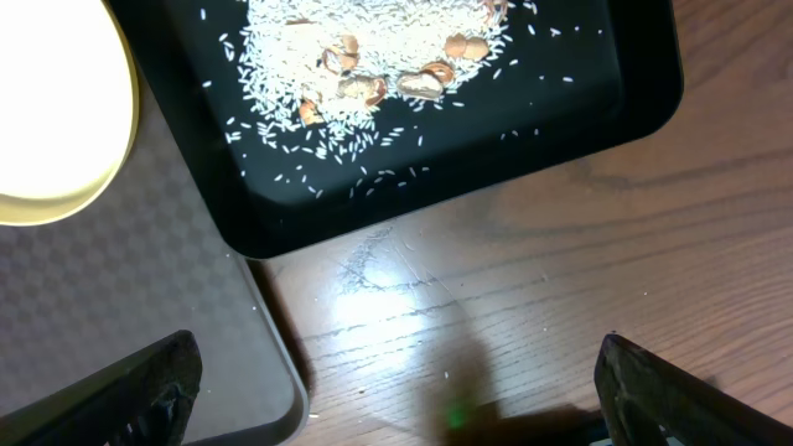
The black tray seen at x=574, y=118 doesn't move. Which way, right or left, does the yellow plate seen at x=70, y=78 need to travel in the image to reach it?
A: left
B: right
B: right
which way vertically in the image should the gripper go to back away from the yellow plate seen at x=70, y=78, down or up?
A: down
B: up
A: down
